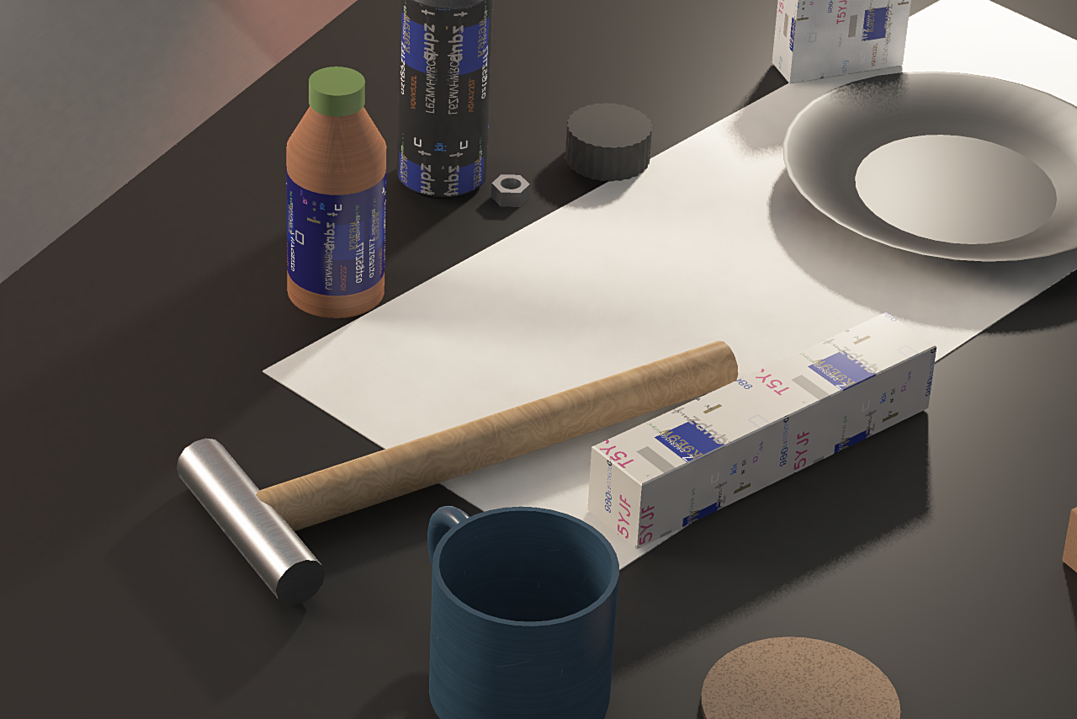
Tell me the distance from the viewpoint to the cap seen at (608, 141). 6.1 ft
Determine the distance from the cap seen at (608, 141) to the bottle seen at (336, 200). 0.7 ft
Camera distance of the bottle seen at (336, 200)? 5.6 ft
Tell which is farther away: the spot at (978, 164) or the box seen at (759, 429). The spot at (978, 164)
